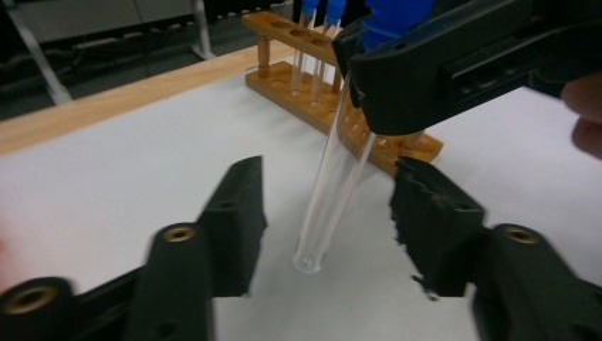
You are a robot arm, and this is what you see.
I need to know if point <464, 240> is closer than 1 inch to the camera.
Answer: no
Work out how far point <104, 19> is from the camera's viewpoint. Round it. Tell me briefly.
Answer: I'd estimate 56 inches.
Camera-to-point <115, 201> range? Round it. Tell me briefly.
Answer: Around 10 inches.
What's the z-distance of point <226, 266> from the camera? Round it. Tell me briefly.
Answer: Estimated at 3 inches.
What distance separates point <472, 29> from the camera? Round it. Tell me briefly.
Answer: The depth is 3 inches.
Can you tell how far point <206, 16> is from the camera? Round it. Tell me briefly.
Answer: The camera is 85 inches from point <206, 16>.
